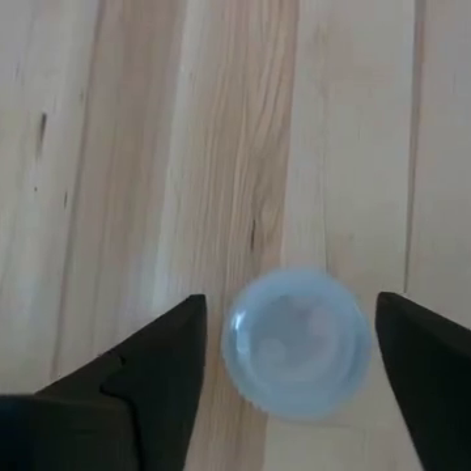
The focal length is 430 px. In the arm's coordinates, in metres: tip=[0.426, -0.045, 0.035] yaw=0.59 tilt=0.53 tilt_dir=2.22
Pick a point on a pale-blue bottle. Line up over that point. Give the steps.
Pale-blue bottle: at (295, 344)
Spot straight below the gripper: (287, 315)
Offset right in the image ≈ 0.002 m
Offset up in the image ≈ -0.009 m
Image right, in the arm's axes = (cos(yaw), sin(yaw)) = (cos(0.59), sin(0.59)) = (0.831, 0.556)
Image up, in the arm's axes = (-sin(yaw), cos(yaw)) = (-0.556, 0.831)
Move = offset right · image right + offset up · image up = 0.002 · (0.831, 0.556) + (-0.009) · (-0.556, 0.831) = (0.007, -0.006) m
New position = tip + move = (0.426, -0.045) + (0.007, -0.006) = (0.433, -0.051) m
Distance to move = √(0.007² + (-0.006)²) = 0.009 m
Lined up before the move (within 0.02 m)? 0.009 < 0.02, so yes
